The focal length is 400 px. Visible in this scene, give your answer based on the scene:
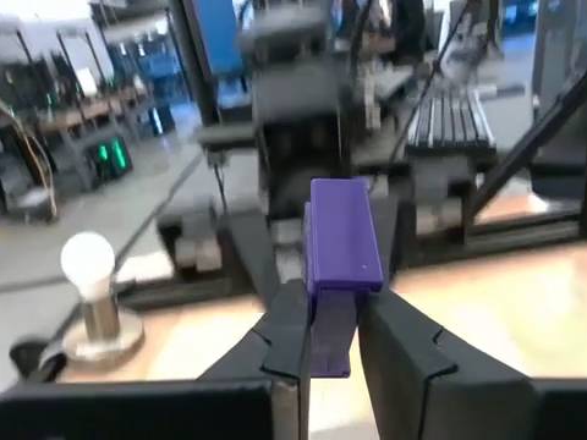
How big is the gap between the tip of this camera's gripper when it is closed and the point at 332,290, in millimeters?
13

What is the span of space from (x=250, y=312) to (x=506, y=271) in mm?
337

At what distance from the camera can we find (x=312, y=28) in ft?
0.816

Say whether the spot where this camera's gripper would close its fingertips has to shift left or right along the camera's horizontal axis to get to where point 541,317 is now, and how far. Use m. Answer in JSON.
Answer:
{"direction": "right", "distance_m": 0.257}

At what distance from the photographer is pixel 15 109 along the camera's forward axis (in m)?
3.656

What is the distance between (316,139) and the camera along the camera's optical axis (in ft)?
0.747

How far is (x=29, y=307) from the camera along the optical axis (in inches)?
93.22

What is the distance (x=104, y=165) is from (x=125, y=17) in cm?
177.2

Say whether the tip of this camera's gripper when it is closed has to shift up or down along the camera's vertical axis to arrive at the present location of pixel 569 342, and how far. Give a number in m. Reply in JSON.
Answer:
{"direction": "down", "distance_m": 0.101}

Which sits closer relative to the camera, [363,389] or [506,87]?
[363,389]

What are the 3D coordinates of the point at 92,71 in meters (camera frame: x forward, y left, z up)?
(4.596, 2.339, 1.726)

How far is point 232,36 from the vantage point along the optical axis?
0.880 m

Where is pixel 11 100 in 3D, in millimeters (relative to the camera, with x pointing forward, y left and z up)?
(3734, 2672, 1129)

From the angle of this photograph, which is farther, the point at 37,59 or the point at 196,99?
the point at 37,59

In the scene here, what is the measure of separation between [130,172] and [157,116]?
0.845 metres

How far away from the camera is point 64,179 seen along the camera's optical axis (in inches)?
169.19

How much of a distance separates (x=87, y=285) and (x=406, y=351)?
48.4 centimetres

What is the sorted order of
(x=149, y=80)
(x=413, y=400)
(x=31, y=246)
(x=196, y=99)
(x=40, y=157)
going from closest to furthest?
(x=413, y=400), (x=196, y=99), (x=31, y=246), (x=40, y=157), (x=149, y=80)

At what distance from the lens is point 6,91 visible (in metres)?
3.714

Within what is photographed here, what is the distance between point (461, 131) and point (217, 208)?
24.46 inches

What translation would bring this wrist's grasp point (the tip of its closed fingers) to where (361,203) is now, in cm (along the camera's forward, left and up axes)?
(0.2, -0.9, 2.5)

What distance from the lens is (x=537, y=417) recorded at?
36 mm

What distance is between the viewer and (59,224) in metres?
3.637

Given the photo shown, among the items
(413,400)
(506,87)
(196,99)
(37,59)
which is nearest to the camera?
(413,400)

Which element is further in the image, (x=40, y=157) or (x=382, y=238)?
(x=40, y=157)

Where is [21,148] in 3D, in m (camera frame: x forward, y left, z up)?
(3.792, 2.620, 0.688)
